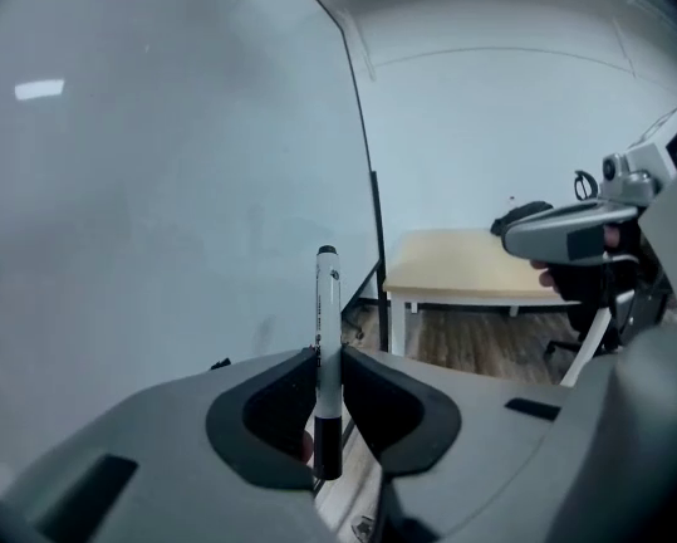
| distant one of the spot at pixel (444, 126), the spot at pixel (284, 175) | spot at pixel (444, 126) |
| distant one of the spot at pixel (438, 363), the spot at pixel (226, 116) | spot at pixel (438, 363) |
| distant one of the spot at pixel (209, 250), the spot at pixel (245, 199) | spot at pixel (245, 199) |
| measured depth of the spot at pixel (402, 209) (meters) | 1.424 |
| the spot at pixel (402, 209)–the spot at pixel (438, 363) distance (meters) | 1.157 |
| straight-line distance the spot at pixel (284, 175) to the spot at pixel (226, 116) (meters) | 0.106 |
